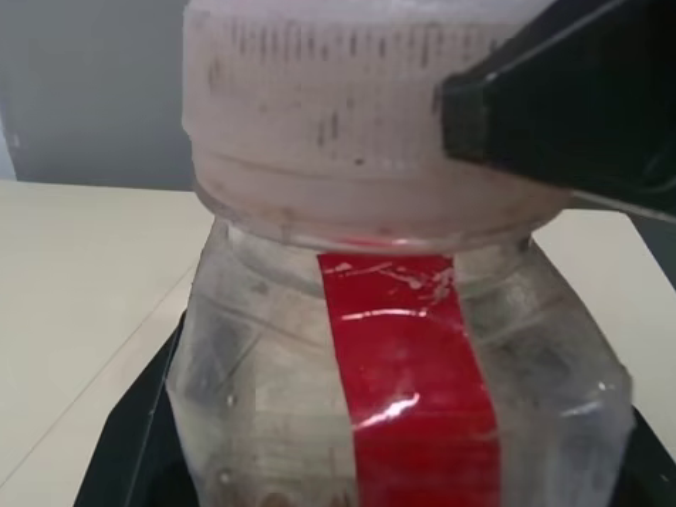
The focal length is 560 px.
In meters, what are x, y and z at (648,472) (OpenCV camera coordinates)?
(0.035, 0.025, 0.065)

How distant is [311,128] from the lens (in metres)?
0.056

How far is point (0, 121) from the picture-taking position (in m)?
0.742

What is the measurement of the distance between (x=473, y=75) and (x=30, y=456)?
32.5cm

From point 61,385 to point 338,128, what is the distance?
353mm

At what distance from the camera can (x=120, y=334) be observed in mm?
395

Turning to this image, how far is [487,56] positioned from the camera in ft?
0.185

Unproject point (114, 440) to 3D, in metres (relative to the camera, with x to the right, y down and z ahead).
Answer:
(-0.025, 0.021, 0.062)

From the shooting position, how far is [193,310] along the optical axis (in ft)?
0.211

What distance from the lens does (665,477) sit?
0.212 ft

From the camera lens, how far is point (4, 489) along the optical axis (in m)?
0.274

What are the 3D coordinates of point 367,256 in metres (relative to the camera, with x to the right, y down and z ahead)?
(0.003, 0.000, 0.058)

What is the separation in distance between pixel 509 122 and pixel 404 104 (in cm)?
1.0

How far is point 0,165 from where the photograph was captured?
0.759 m

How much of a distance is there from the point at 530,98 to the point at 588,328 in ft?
0.099

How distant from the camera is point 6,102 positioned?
72.3cm
